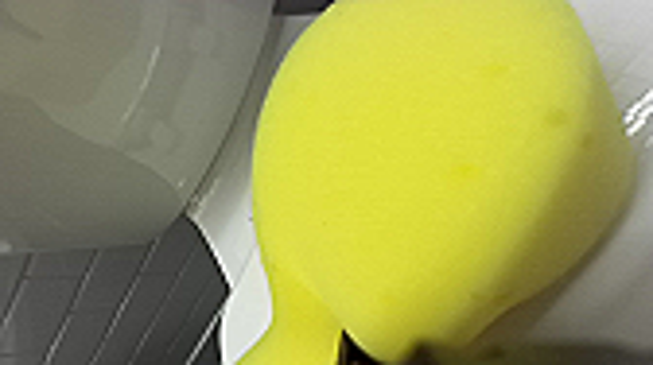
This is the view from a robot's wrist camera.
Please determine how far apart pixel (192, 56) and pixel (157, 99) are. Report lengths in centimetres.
4.4 centimeters
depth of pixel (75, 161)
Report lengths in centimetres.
26.6 centimeters
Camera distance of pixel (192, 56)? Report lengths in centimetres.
27.0 centimeters
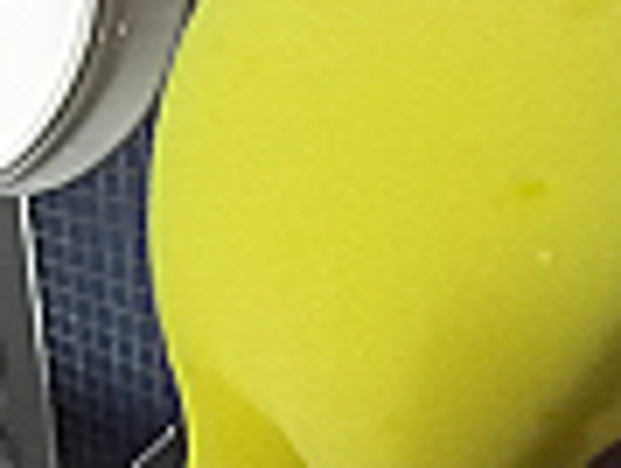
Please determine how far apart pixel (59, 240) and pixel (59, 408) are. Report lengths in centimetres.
40.0 centimeters
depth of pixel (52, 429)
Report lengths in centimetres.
130.9 centimeters
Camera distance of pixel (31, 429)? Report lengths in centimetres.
126.3 centimeters
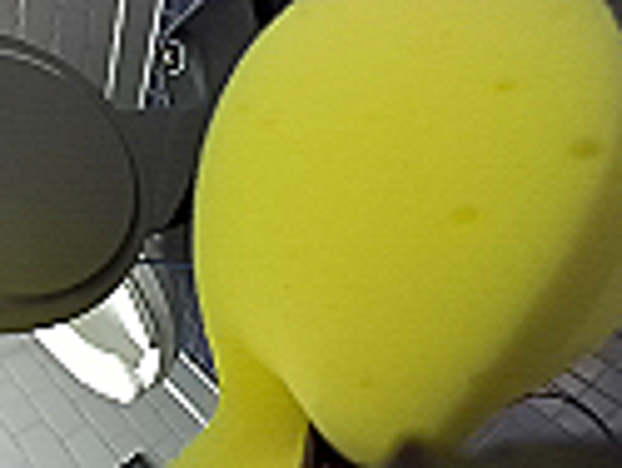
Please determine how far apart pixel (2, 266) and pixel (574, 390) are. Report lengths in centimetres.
88.9 centimeters
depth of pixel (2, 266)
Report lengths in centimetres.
16.8 centimeters
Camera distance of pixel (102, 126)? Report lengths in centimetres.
21.3 centimeters
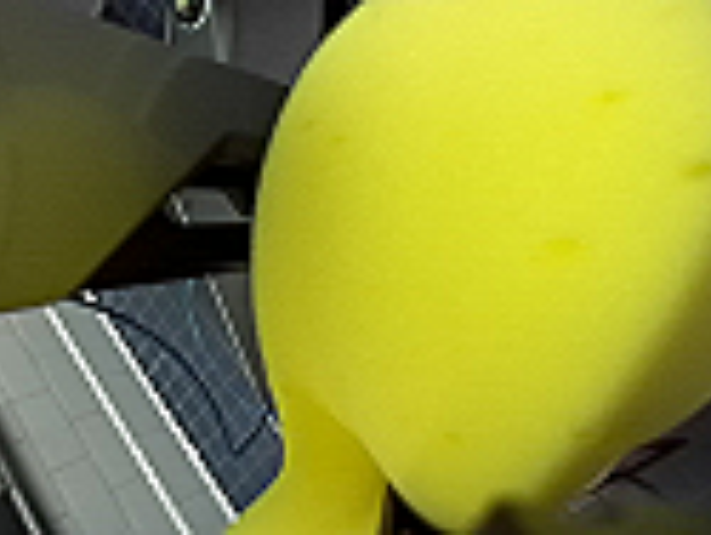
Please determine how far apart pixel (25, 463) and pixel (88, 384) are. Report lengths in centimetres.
18.7 centimeters
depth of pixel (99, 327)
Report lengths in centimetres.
112.3 centimeters
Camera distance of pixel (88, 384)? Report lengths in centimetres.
108.1 centimeters
